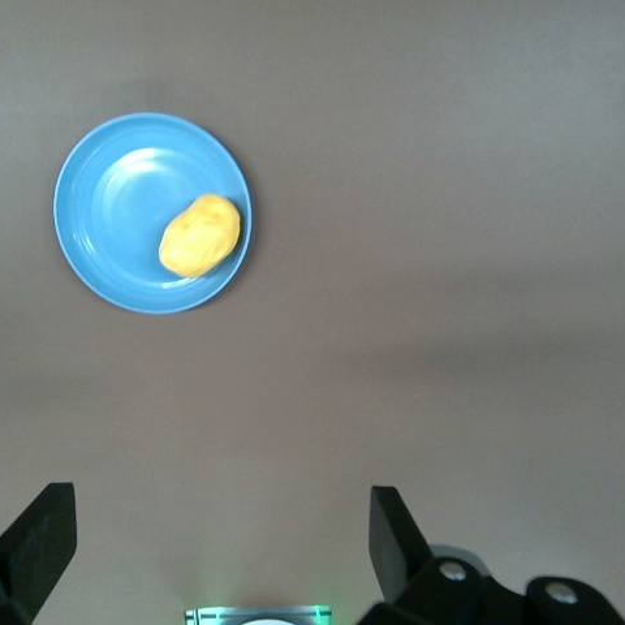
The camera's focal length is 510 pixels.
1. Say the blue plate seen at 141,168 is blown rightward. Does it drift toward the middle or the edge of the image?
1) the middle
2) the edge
1)
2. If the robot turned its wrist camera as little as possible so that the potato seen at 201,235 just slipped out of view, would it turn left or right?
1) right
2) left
1)
